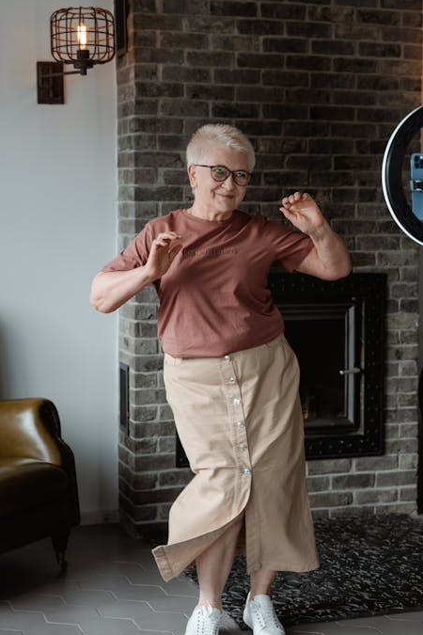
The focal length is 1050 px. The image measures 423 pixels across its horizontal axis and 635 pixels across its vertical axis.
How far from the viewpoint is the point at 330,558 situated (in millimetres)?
4317

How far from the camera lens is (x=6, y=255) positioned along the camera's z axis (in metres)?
4.68

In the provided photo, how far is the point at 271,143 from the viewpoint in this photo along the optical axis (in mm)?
4727

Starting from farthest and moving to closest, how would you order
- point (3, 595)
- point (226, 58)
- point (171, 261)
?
point (226, 58), point (3, 595), point (171, 261)

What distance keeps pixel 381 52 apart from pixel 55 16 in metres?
1.49

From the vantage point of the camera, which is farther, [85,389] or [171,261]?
[85,389]

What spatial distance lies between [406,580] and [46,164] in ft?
7.68

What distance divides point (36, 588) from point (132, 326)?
4.01 feet

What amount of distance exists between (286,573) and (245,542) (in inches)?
30.4

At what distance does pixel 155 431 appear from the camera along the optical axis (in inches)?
184

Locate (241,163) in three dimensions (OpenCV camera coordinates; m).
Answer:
(0.09, -0.48, 3.28)

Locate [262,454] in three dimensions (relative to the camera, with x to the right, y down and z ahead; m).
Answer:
(0.16, 0.43, 3.33)

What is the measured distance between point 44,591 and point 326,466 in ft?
5.10

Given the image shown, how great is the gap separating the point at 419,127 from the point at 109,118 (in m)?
2.13

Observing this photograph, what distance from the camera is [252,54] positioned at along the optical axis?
4.65 meters

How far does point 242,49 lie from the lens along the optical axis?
4.63m

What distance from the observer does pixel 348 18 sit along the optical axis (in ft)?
15.7

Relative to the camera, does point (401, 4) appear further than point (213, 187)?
Yes

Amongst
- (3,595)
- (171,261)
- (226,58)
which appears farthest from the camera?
(226,58)

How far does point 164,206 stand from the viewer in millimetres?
4587

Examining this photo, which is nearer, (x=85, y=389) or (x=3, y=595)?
(x=3, y=595)

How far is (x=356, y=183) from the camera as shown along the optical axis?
486cm

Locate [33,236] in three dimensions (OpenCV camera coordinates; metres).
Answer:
(-0.80, -0.36, 4.71)
